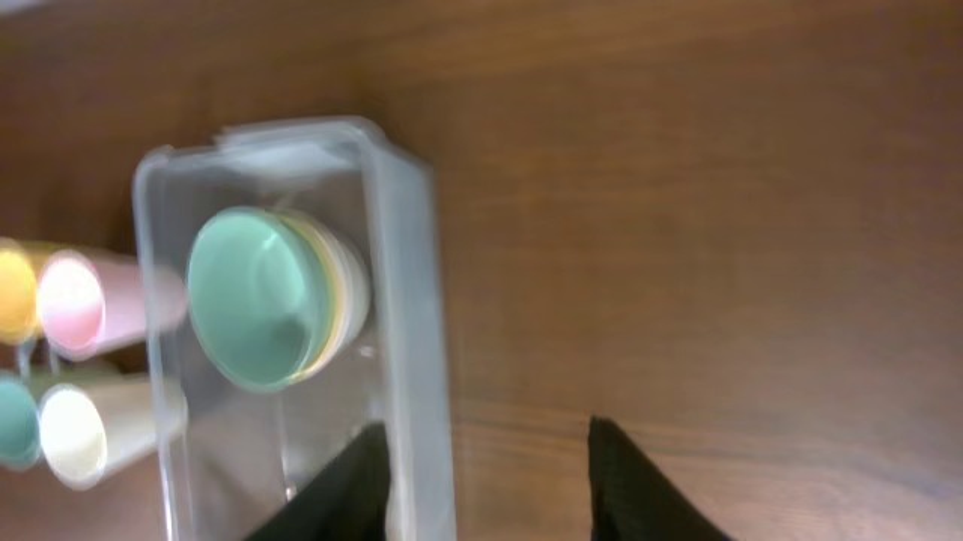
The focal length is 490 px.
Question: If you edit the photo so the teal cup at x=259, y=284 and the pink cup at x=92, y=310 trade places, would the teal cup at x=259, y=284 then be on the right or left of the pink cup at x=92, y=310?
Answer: left

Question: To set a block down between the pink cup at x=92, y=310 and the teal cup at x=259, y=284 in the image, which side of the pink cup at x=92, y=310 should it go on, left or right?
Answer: right

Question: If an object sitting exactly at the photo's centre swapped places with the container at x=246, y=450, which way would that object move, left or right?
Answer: left

